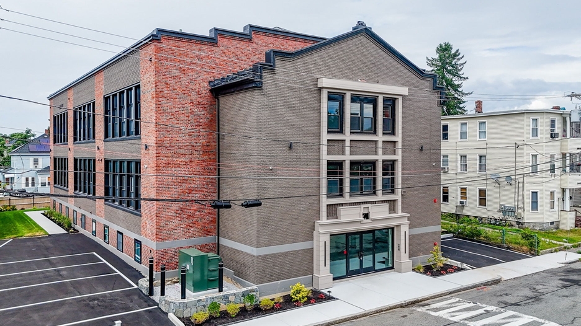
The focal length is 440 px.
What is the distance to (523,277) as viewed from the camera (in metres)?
20.8

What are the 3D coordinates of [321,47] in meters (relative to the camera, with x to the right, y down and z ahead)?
(1.30, -4.89, 18.58)

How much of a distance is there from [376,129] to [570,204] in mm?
25768

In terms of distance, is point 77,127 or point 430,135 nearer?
point 430,135

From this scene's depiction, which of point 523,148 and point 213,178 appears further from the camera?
point 523,148

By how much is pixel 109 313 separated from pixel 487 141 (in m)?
30.6

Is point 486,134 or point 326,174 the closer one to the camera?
point 326,174

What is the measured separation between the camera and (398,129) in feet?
67.7

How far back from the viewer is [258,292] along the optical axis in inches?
643

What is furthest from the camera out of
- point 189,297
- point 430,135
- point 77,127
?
point 77,127

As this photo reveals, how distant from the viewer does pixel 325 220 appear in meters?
18.3

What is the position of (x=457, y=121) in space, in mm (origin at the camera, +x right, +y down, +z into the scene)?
(14211, -3522, 37519)

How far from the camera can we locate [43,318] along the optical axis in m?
14.4

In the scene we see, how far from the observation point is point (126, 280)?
61.9 ft

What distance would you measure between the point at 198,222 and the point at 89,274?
5.55 meters

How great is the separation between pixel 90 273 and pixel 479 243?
22.8 meters

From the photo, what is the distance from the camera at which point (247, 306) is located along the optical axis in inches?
614

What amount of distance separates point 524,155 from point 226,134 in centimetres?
2486

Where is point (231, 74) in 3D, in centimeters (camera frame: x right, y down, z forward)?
(-251, -378, 1875)

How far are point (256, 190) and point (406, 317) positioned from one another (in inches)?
278

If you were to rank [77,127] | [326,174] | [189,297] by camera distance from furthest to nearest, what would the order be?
[77,127]
[326,174]
[189,297]

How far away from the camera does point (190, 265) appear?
1596cm

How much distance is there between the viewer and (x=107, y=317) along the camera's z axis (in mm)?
14695
